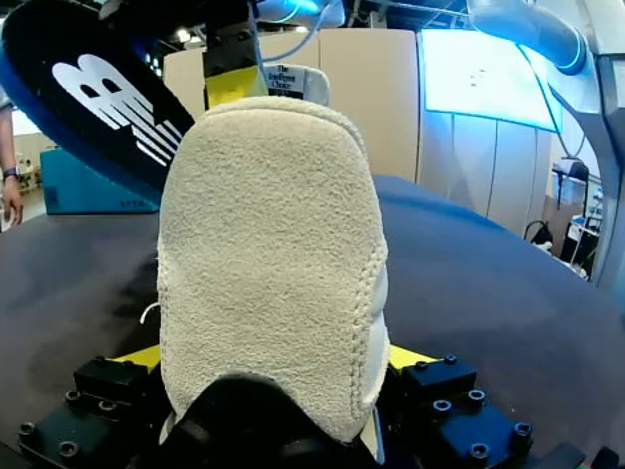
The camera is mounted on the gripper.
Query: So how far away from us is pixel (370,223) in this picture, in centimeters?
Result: about 7.7 cm
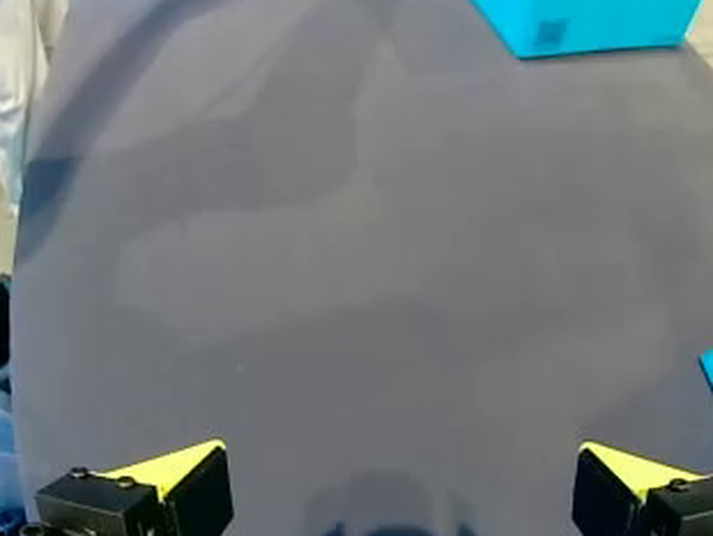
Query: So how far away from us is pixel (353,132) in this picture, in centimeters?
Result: about 49.7 cm
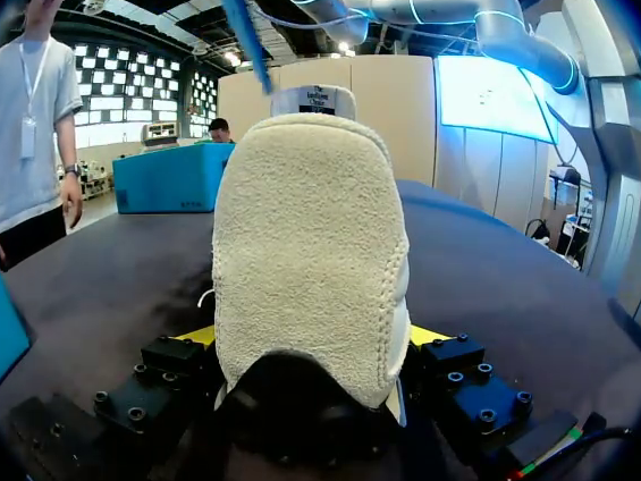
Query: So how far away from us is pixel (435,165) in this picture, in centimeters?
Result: about 197.6 cm
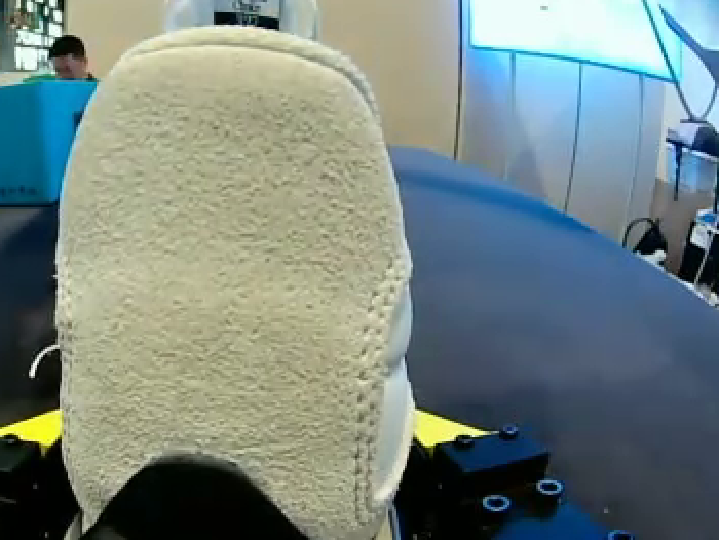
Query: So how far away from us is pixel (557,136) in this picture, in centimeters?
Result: about 227.0 cm
